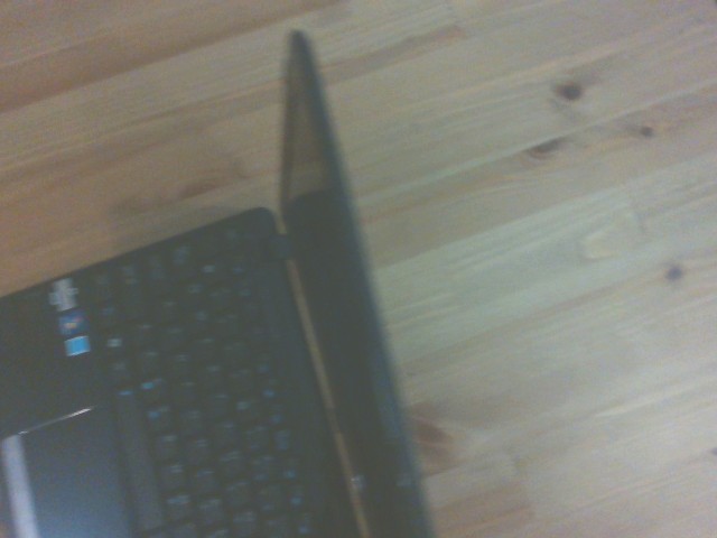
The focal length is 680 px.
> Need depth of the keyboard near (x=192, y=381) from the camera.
422 mm
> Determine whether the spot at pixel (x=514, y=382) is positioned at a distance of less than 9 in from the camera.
No
